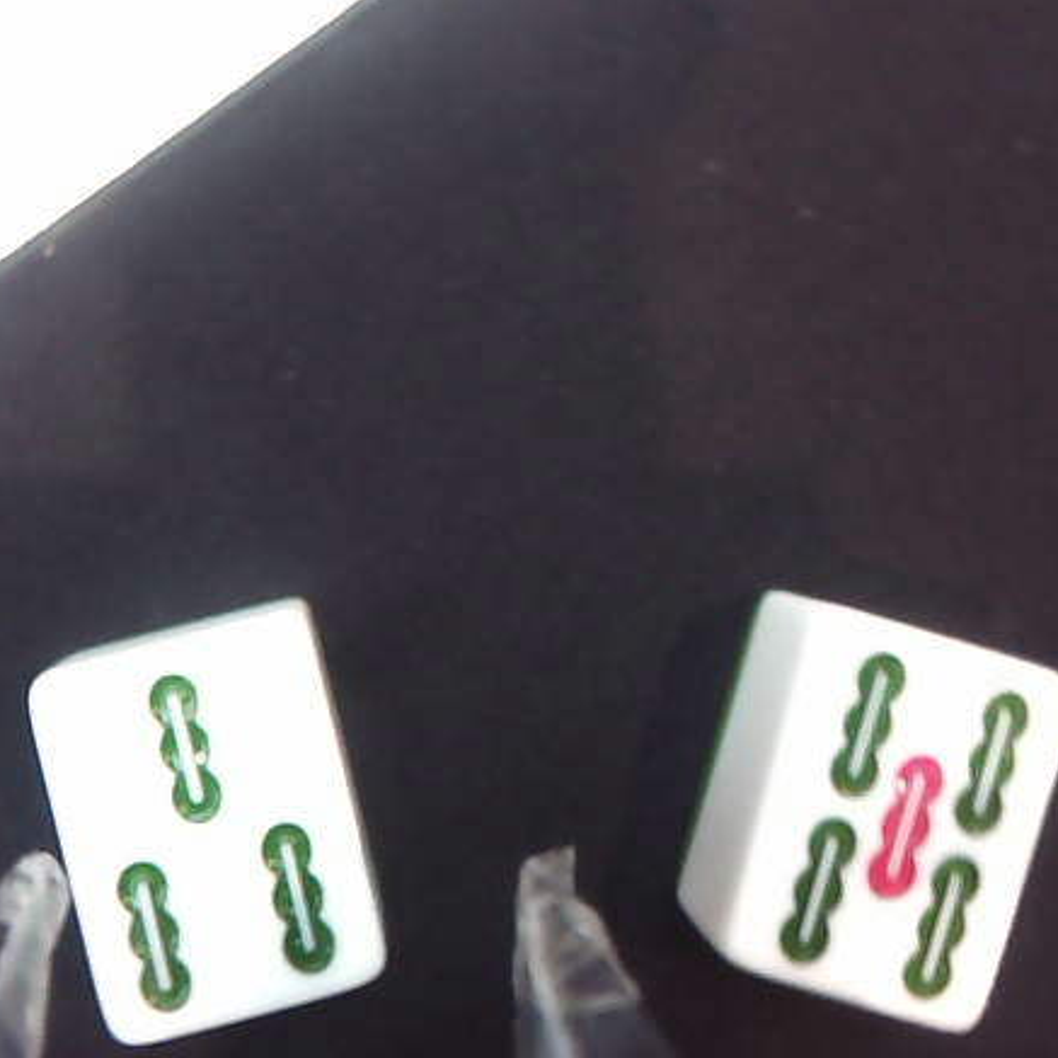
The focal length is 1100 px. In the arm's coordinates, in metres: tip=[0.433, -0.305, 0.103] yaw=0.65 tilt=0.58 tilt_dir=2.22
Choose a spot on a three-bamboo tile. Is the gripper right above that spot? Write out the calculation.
Three-bamboo tile: at (207, 814)
Spot straight below the gripper: (304, 833)
Error right in the image ≈ -0.011 m
Error up in the image ≈ 0.002 m
Image right, in the arm's axes = (cos(yaw), sin(yaw)) = (cos(0.65), sin(0.65)) = (0.796, 0.605)
Image up, in the arm's axes = (-sin(yaw), cos(yaw)) = (-0.605, 0.796)
Move = error right × image right + error up × image up = -0.011 × (0.796, 0.605) + 0.002 × (-0.605, 0.796) = (-0.010, -0.005) m
Goal = tip + move = (0.433, -0.305) + (-0.010, -0.005) = (0.423, -0.310) m
Length of the move = √((-0.010)² + (-0.005)²) = 0.011 m
Lined up (within 0.02 m)? 0.011 < 0.02, so yes
